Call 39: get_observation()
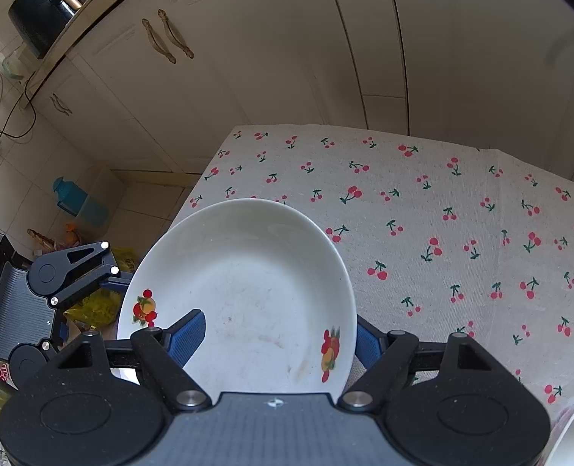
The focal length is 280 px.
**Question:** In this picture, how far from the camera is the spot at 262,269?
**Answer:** I'd estimate 18.8 cm.

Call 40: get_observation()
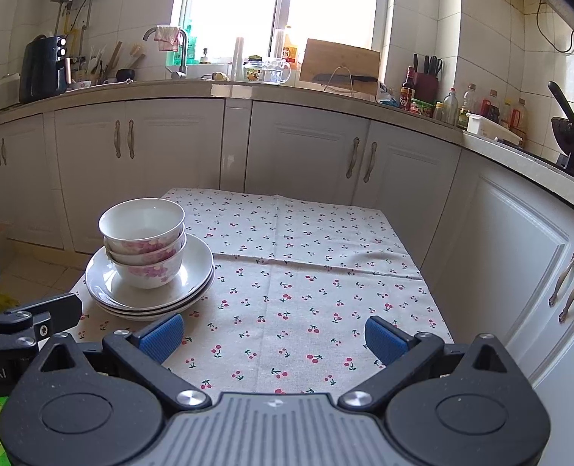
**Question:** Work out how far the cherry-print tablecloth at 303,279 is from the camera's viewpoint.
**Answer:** 42.8 cm or so.

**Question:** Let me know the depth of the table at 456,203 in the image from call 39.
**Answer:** Around 18.1 cm.

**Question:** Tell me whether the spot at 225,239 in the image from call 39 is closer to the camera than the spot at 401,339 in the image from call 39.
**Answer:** No

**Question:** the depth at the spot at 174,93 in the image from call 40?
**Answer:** 76.2 cm from the camera.

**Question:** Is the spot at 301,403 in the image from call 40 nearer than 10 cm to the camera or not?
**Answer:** Yes

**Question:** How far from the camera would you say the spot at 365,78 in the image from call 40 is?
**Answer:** 111.4 cm from the camera.

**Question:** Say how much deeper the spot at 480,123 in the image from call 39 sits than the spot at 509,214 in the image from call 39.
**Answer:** Approximately 22.4 cm.

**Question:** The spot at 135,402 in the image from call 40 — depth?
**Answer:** The spot at 135,402 in the image from call 40 sits about 4.4 cm away.

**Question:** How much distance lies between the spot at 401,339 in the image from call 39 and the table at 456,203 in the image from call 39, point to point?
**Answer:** The distance is about 14.0 cm.

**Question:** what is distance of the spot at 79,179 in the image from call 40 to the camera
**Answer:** Its depth is about 92.1 cm.

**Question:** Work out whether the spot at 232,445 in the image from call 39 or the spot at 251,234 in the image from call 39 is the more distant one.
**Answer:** The spot at 251,234 in the image from call 39 is the more distant one.

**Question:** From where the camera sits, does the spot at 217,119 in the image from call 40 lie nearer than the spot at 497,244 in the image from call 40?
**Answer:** No

